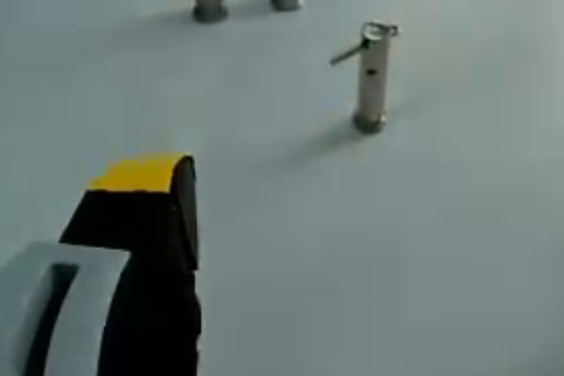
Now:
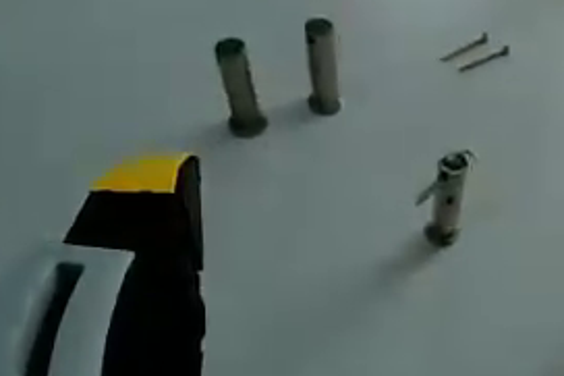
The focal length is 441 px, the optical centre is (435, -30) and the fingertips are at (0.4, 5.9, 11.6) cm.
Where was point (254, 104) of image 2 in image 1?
out of view
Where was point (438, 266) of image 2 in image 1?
[365, 147]
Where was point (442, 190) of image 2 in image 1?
[364, 59]
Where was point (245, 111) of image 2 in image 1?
out of view
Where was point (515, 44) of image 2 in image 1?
out of view
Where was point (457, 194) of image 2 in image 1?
[380, 67]
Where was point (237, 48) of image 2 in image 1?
out of view
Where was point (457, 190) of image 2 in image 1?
[379, 62]
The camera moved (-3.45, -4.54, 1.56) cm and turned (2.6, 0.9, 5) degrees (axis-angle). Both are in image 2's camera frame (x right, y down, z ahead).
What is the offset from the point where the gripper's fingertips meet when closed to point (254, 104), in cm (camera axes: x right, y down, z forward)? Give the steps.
In image 1: out of view, so can't triangulate
Depth by eye ≈ 25.3 cm
Right of the camera ≈ -11.5 cm
Down from the camera ≈ 8.4 cm
From the fingertips = (right, down, depth) - fingertips = (-11.5, 8.4, 25.3) - (0.4, 5.9, 11.6) = (-11.9, 2.5, 13.7) cm
Between the fingers? no
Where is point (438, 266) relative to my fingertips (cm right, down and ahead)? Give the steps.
In image 1: (365, 147)
Lens distortion: too large to triangulate
Depth by eye ≈ 18.7 cm
Right of the camera ≈ 0.1 cm
Down from the camera ≈ 15.0 cm
From the fingertips = (right, down, depth) - fingertips = (0.1, 15.0, 18.7) - (0.4, 5.9, 11.6) = (-0.3, 9.1, 7.1) cm
Between the fingers? no
